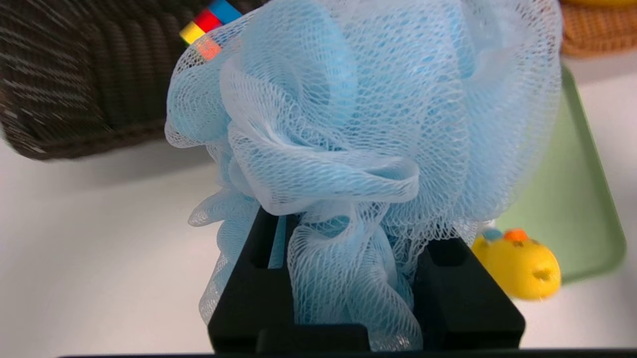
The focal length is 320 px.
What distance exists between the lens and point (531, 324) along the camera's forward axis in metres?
0.362

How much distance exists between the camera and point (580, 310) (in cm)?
36.8

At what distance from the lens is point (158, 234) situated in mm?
346

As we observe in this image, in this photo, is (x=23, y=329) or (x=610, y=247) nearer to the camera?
(x=23, y=329)

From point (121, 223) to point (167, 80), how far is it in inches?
6.54

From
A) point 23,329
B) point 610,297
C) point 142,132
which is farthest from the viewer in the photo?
point 610,297

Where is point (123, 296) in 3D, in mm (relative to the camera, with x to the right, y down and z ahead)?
(-205, 122, 336)

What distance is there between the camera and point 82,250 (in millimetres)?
339

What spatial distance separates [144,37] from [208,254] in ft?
0.854

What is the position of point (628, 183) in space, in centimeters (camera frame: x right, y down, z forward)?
(38.4, 0.3, 39.2)

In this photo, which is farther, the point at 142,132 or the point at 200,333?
the point at 200,333

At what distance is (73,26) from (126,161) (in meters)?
0.152

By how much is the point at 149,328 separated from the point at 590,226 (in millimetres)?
515

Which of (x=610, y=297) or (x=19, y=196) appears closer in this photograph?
(x=19, y=196)

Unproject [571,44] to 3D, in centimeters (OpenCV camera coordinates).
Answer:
(29.2, -15.8, 36.5)

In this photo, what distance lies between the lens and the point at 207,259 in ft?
1.137

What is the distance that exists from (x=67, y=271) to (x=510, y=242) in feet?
1.432

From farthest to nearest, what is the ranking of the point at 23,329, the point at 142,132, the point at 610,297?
the point at 610,297, the point at 23,329, the point at 142,132

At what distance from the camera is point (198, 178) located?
0.357 meters

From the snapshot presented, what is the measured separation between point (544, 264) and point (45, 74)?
0.462 meters

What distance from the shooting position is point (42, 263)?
0.334m

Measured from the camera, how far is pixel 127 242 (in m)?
0.343

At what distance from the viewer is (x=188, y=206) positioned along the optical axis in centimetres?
35.2
